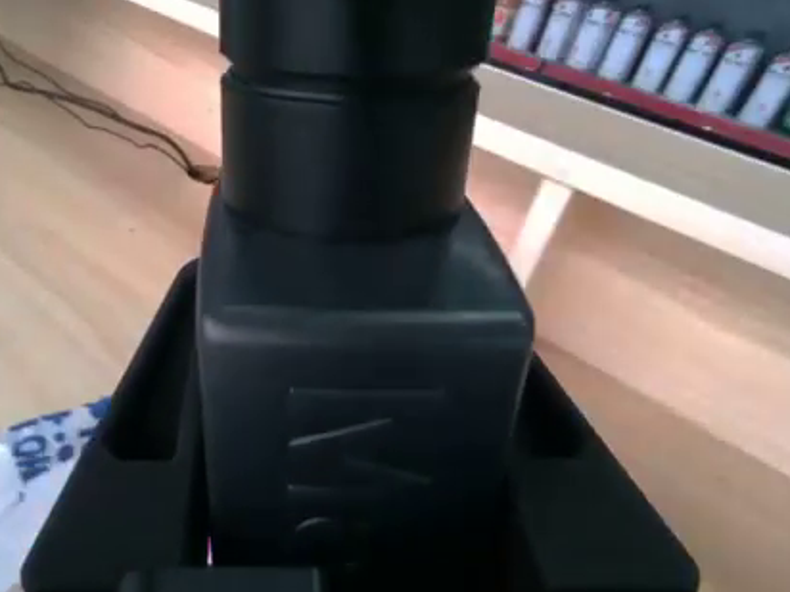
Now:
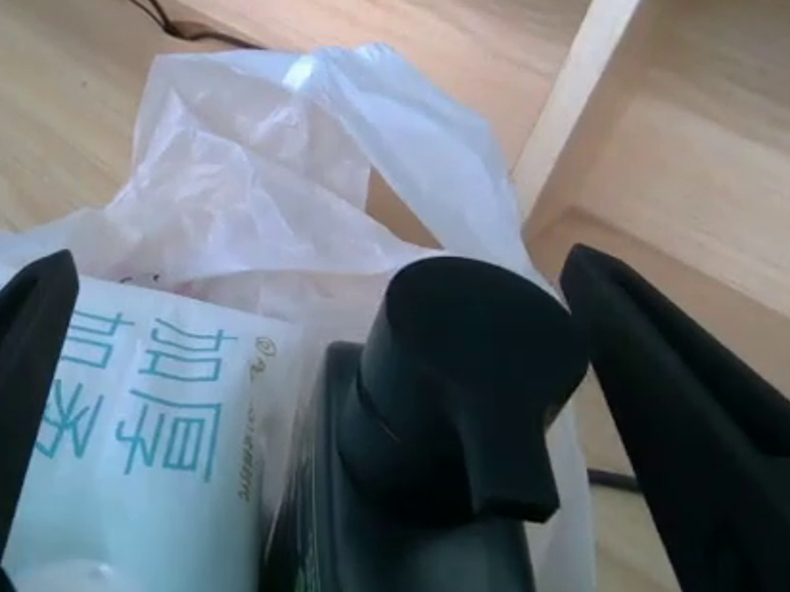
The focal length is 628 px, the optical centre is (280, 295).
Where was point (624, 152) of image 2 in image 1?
[562, 292]
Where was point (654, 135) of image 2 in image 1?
[584, 281]
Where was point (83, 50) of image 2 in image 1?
[124, 195]
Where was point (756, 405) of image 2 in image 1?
on the gripper
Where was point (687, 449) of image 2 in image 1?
on the gripper
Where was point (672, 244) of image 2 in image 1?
[603, 362]
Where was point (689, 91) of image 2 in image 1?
[606, 252]
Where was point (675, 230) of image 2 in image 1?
[605, 353]
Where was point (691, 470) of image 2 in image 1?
on the gripper
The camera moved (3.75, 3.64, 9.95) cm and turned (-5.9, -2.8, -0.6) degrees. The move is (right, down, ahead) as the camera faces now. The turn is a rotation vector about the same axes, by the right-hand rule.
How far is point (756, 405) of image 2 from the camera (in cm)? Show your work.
Match in image 1: it moves with the camera, so can't triangulate
Depth ~ 8.1 cm
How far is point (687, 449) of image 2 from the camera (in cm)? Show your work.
Match in image 1: it moves with the camera, so can't triangulate
Depth ~ 8.4 cm
